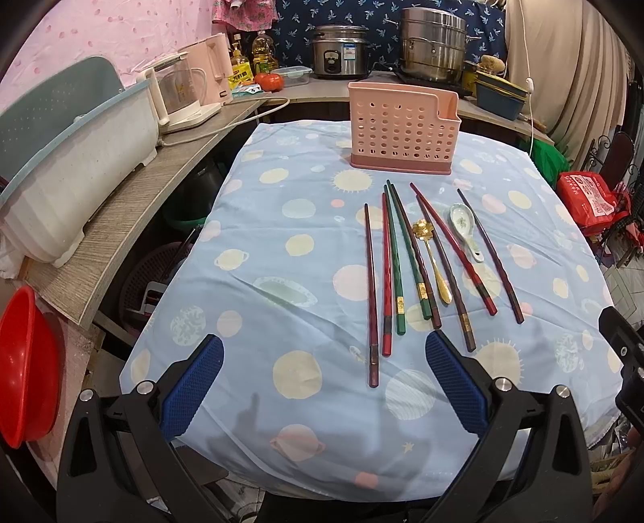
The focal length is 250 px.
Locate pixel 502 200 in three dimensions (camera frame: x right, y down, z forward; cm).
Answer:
(31.3, -10.5, 33.7)

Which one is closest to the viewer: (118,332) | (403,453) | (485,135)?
(403,453)

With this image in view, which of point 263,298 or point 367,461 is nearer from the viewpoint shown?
point 367,461

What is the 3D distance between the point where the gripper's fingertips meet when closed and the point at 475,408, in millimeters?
88

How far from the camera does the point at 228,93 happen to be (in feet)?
2.009

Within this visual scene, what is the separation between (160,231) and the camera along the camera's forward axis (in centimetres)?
62.3

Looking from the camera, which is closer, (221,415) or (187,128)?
(221,415)

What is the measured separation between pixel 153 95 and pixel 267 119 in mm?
468

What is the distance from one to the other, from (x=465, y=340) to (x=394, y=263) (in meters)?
0.116

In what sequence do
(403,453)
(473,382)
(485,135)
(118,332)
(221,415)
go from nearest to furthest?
1. (473,382)
2. (403,453)
3. (221,415)
4. (118,332)
5. (485,135)

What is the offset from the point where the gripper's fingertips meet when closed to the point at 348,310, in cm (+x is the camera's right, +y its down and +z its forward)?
(2.6, 1.5, 11.2)

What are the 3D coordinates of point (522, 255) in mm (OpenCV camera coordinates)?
(279, -8, 262)

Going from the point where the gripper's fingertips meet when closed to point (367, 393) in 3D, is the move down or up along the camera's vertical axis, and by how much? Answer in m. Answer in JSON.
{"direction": "down", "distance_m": 0.079}

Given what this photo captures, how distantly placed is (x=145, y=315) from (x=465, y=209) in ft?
2.187

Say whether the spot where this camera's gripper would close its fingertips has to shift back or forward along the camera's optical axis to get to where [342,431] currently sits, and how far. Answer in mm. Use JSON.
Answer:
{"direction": "forward", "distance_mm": 40}

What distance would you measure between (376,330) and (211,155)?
67.7 cm

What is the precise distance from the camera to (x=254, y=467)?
0.494 ft

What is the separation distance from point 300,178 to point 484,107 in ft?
2.650

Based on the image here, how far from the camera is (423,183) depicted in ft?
1.217

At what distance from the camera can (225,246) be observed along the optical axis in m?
0.313

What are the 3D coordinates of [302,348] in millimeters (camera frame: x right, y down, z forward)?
(-19, 82, 221)

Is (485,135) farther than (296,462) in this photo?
Yes

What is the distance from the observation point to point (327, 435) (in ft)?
0.556

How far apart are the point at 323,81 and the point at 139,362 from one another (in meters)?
1.075

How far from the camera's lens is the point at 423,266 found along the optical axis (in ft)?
0.866

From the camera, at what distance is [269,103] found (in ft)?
2.250

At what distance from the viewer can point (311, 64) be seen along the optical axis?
39.91 inches
